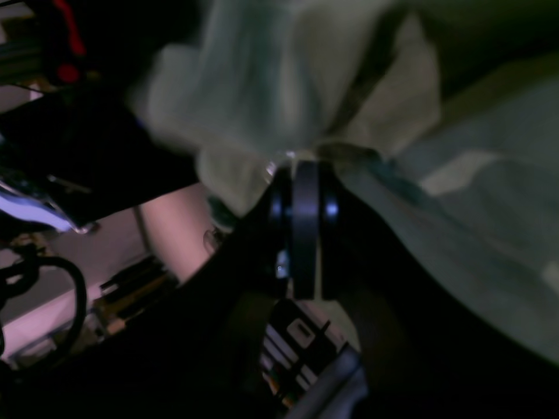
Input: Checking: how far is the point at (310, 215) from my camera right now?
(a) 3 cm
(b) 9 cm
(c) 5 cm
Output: (b) 9 cm
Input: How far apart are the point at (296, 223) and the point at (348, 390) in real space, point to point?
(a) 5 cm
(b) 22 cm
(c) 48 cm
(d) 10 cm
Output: (b) 22 cm
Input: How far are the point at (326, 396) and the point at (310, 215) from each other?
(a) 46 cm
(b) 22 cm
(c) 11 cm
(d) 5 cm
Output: (b) 22 cm
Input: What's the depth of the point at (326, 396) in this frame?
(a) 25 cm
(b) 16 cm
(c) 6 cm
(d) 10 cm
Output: (a) 25 cm
